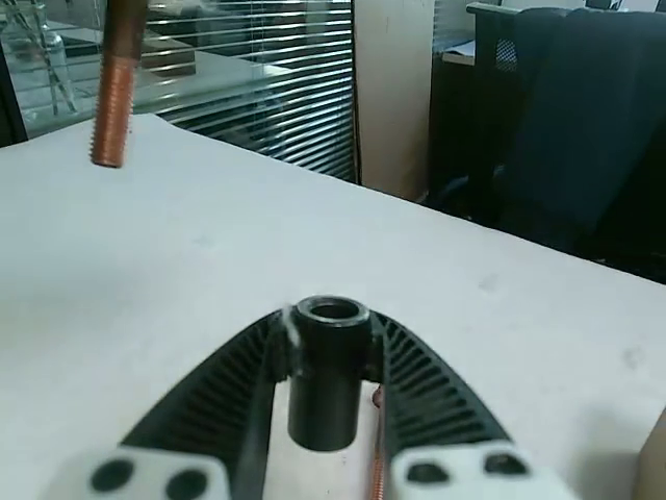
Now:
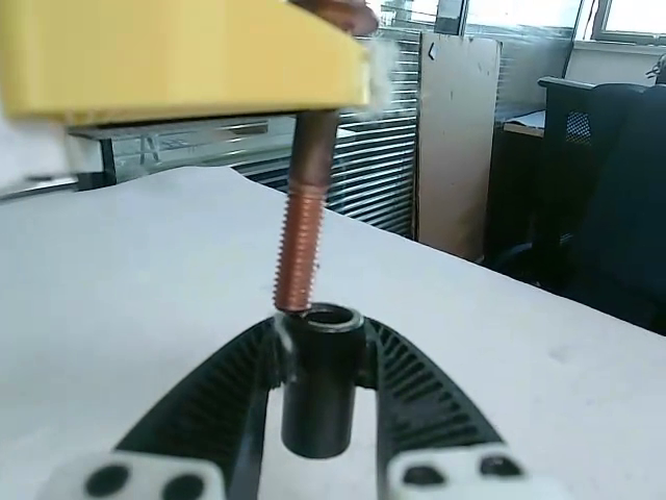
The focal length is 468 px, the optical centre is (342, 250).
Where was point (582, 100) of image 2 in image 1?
[507, 26]
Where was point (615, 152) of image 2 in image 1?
[540, 79]
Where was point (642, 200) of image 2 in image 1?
[566, 126]
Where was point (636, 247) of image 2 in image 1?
[561, 173]
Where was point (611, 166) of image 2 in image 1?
[536, 93]
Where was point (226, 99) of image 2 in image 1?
moved
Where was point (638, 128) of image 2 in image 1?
[561, 53]
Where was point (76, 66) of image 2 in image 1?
out of view
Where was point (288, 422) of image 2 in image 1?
on the gripper
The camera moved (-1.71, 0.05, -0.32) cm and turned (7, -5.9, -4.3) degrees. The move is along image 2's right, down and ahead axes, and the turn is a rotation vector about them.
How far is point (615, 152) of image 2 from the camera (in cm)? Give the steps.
Match in image 1: (540, 79)
Lens distortion: small
Corrected for the turn = (540, 79) rotated by (-7, 5.9, 4.3) degrees = (602, 151)
Shift in x = 602 - 615 = -13 px
Pixels from centre = 602 - 342 = 260 px
Depth = (focal length * move right - pixels from centre * move ahead) / shift = (468 * (-1.71) - 260 * (-0.32)) / (-13) = (-800.28 - (-83.2)) / (-13) = -717.08 / (-13) = 55.2 cm
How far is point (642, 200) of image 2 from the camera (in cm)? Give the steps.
Match in image 1: (566, 126)
Lens distortion: small
Corrected for the turn = (566, 126) rotated by (-7, 5.9, 4.3) degrees = (629, 200)
Shift in x = 629 - 642 = -13 px
Pixels from centre = 629 - 342 = 287 px
Depth = (focal length * move right - pixels from centre * move ahead) / shift = (468 * (-1.71) - 287 * (-0.32)) / (-13) = (-800.28 - (-91.84)) / (-13) = -708.44 / (-13) = 54.5 cm
